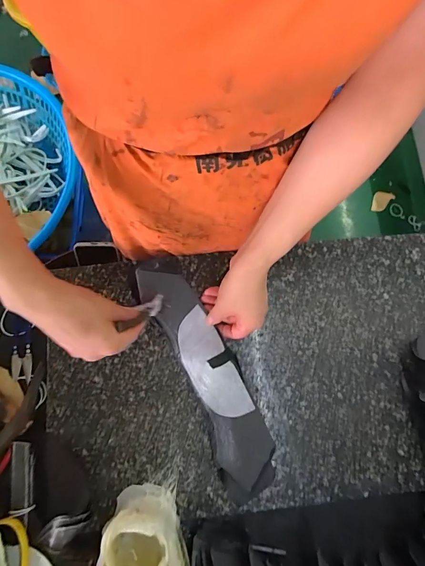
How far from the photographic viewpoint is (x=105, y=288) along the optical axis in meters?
0.49

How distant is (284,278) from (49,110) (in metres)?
0.66

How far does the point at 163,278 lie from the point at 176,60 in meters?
0.34

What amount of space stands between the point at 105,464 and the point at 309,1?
0.49 m

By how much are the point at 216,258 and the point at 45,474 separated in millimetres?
358

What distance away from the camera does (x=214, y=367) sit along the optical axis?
43.6cm

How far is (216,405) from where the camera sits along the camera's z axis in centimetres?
44.2

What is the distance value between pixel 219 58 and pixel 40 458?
19.02 inches

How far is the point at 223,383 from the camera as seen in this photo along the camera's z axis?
17.32 inches

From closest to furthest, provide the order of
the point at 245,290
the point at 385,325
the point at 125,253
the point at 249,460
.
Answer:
the point at 245,290, the point at 249,460, the point at 385,325, the point at 125,253

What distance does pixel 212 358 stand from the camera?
0.44 metres

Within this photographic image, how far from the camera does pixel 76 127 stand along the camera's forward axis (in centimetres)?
36.8

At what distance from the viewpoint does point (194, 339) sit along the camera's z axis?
462mm

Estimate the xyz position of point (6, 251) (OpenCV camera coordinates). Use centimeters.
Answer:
(-18.4, -2.8, 30.6)

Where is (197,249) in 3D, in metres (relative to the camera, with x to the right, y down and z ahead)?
(-0.021, -0.047, 0.486)

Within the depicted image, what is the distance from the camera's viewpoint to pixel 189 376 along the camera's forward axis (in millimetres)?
459

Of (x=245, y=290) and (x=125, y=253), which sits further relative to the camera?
(x=125, y=253)

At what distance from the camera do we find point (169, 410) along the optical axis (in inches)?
17.91

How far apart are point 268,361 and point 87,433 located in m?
0.26

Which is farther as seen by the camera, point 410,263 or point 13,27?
point 13,27

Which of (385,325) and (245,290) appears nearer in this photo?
(245,290)

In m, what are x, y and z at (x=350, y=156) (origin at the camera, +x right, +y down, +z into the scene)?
(0.125, -0.114, 0.308)

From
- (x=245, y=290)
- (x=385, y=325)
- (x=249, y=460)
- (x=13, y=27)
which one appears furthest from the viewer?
(x=13, y=27)
